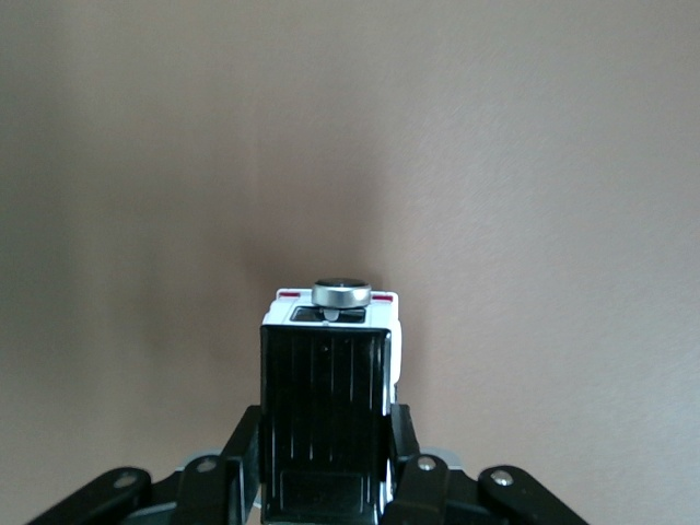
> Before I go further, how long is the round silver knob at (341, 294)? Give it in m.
0.019m.
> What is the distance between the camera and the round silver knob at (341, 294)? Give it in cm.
13.9cm.
